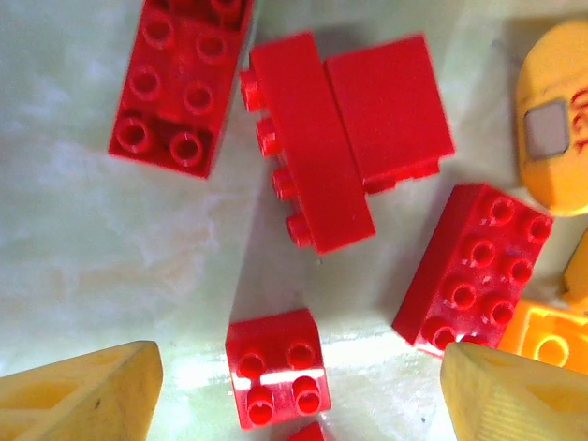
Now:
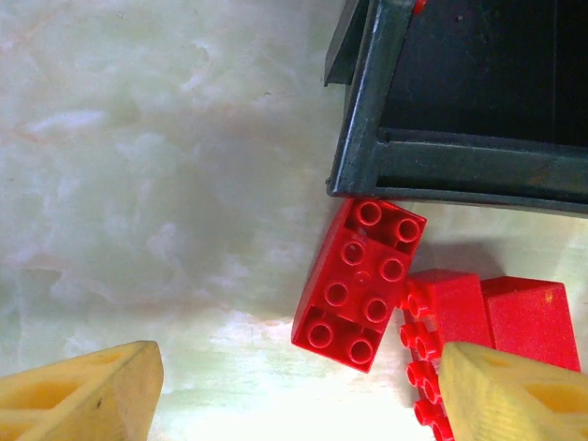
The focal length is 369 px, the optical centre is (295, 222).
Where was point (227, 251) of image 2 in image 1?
[36, 73]
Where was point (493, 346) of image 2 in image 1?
[341, 119]
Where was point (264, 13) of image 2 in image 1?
out of view
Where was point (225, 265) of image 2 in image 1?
[37, 90]
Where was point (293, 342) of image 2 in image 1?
[108, 152]
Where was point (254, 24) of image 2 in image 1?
out of view
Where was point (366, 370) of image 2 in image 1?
[203, 176]
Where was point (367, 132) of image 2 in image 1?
out of view
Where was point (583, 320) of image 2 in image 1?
[483, 111]
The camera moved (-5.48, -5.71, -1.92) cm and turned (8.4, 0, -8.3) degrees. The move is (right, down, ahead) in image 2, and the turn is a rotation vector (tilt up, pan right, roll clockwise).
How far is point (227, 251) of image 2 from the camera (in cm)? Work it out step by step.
Same point in image 1: (36, 73)
Lens distortion: small
With the camera's turn undone = (36, 73) rotated by (-8.4, 0, 8.3) degrees = (69, 99)
Shift in x = 69 − 227 = -158 px
Pixels from centre = 69 − 295 = -226 px
Depth = (focal length × move right − pixels from centre × move ahead) / shift = (369 × (-5.48) − (-226) × (-1.92)) / (-158) = (-2022.12 − 433.92) / (-158) = -2456.04 / (-158) = 15.5 cm
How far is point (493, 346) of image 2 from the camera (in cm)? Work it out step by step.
Same point in image 1: (341, 119)
Lens distortion: small
With the camera's turn undone = (341, 119) rotated by (-8.4, 0, 8.3) degrees = (350, 183)
Shift in y = 183 − 346 = -163 px
Pixels from centre = 183 − 222 = -39 px
Depth = (focal length × move down − pixels from centre × move ahead) / shift = (369 × (-5.71) − (-39) × (-1.92)) / (-163) = (-2106.99 − 74.88) / (-163) = -2181.87 / (-163) = 13.4 cm
